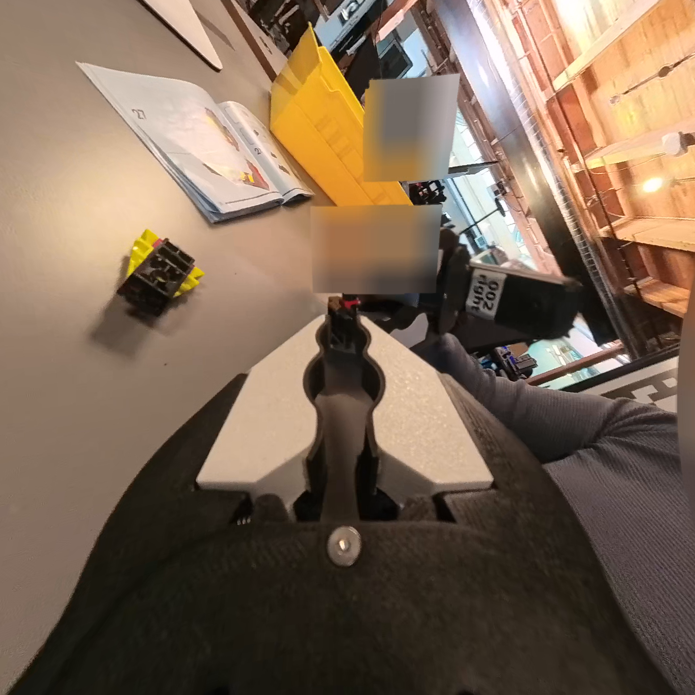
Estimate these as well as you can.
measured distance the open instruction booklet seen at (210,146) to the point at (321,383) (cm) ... 23
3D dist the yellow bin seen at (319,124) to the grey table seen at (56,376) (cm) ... 44
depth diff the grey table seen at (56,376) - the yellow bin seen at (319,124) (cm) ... -30
